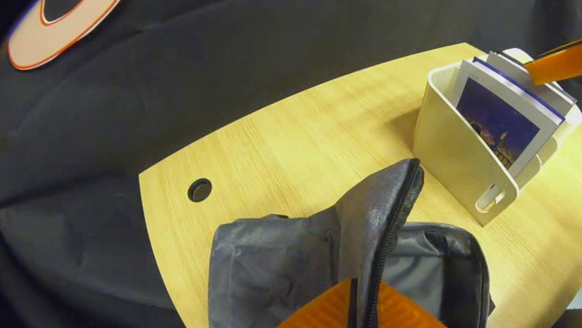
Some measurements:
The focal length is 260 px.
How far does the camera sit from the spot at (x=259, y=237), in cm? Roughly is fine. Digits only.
38
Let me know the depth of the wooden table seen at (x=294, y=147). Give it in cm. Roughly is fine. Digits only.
53
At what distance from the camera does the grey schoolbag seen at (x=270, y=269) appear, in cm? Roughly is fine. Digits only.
35
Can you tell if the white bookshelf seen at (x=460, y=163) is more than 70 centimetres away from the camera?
Nope.
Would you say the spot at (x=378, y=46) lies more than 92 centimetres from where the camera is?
Nope.
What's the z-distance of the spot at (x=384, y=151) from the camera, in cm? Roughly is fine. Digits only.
48
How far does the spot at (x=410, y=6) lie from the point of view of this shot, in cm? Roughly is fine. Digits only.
48
